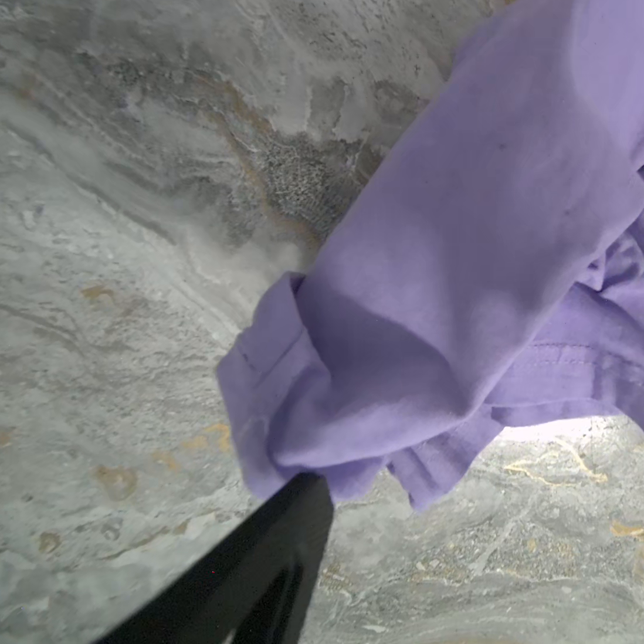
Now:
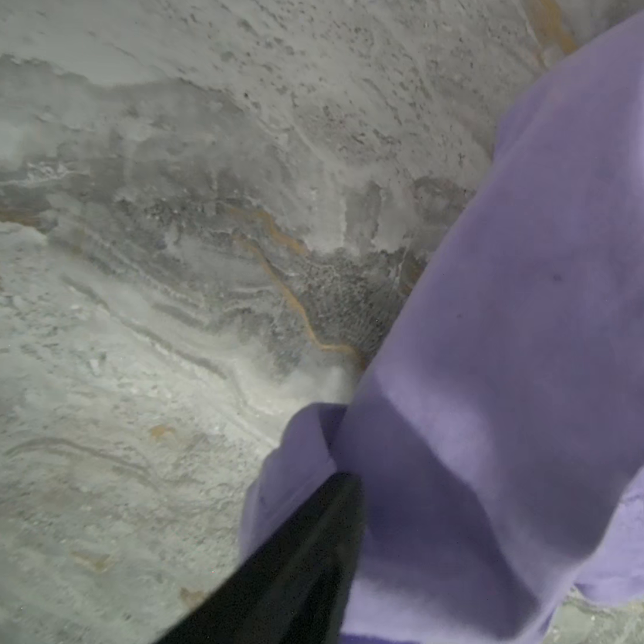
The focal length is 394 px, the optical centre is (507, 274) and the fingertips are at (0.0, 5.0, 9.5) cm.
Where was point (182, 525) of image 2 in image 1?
[108, 395]
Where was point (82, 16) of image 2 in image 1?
out of view
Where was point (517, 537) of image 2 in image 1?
[461, 347]
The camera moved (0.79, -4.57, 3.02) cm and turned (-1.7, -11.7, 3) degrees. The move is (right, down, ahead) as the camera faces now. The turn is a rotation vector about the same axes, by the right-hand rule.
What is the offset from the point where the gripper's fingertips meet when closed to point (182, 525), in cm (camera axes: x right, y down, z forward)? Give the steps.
In image 1: (108, 395)
Lens distortion: small
Without the rotation = (108, 395) rotated by (1.7, 11.7, -3) degrees = (252, 380)
Parallax in y = 380 - 525 = -145 px
Pixels from centre = 380 - 274 = 106 px
Depth = (focal length * move down - pixels from centre * move ahead) / parallax = (394 * (-4.57) - 106 * 3.02) / (-145) = (-1800.58 - 320.12) / (-145) = -2120.7 / (-145) = 14.6 cm
Right of the camera ≈ -12.0 cm
Down from the camera ≈ 8.8 cm
Offset = (right, down, depth) - fingertips = (-12.0, 8.8, 14.6) - (0.0, 5.0, 9.5) = (-12.0, 3.8, 5.1) cm
Between the fingers? no
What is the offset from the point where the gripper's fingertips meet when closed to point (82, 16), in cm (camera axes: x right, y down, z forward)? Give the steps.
In image 1: out of view, so can't triangulate
Estimated depth ≈ 11.9 cm
Right of the camera ≈ -12.9 cm
Down from the camera ≈ -7.3 cm
Offset = (right, down, depth) - fingertips = (-12.9, -7.3, 11.9) - (0.0, 5.0, 9.5) = (-12.9, -12.3, 2.4) cm
Between the fingers? no
